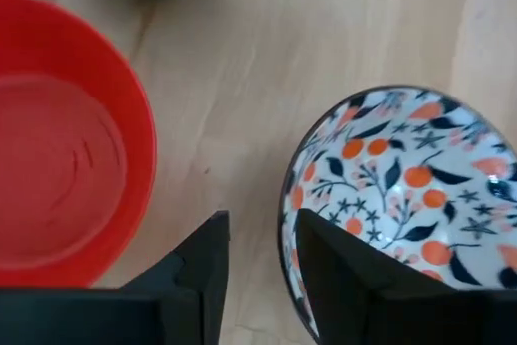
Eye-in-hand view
1. Could the gripper sweep through the whole left half of the photo and hit the part of the patterned bowl at (405, 170)?
No
2. Cutting the print down the middle and keeping only the right piece, would you still have most of the patterned bowl at (405, 170)?
Yes
